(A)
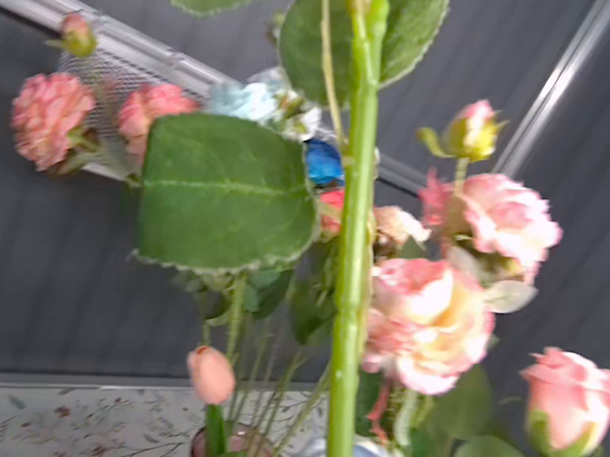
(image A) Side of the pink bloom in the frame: left.
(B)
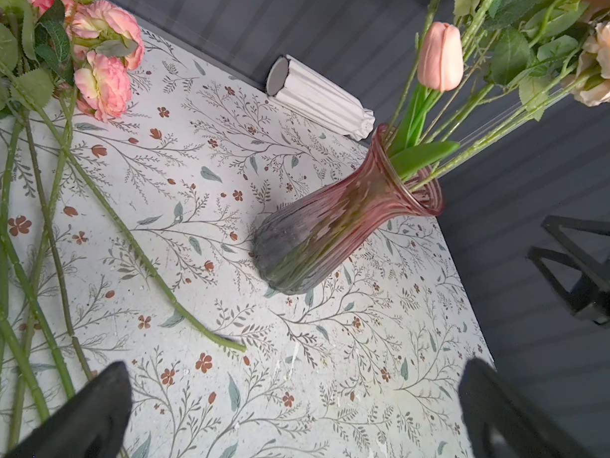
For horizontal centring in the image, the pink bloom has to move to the right.
